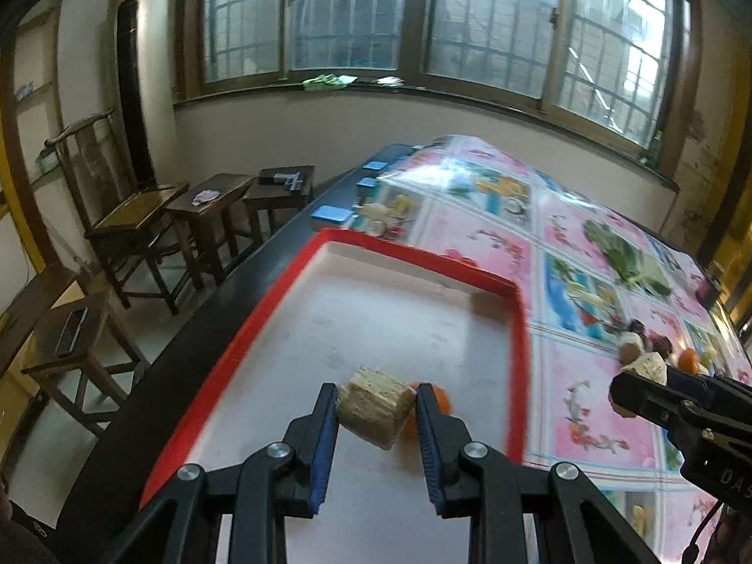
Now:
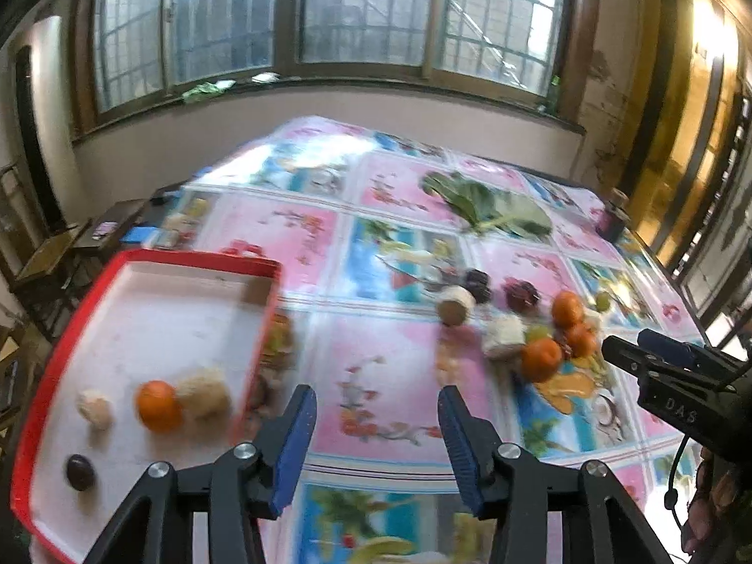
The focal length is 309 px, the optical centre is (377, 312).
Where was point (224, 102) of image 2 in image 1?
[345, 97]
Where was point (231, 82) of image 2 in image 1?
[353, 79]
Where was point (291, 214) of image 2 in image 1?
[494, 235]
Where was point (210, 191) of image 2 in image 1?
[411, 191]
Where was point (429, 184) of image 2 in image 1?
[589, 232]
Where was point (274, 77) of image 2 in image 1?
[399, 83]
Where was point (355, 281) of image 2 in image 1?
[556, 312]
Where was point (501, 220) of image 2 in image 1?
[639, 277]
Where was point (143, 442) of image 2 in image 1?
hidden
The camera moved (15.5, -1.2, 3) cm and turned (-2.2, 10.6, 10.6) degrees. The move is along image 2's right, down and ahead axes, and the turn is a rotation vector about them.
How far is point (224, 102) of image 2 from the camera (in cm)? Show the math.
Same point in image 1: (345, 97)
Lens distortion: too large to triangulate
Depth: about 99.0 cm
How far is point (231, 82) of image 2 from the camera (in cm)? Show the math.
Same point in image 1: (353, 79)
Lens distortion: too large to triangulate
Depth: about 97.3 cm
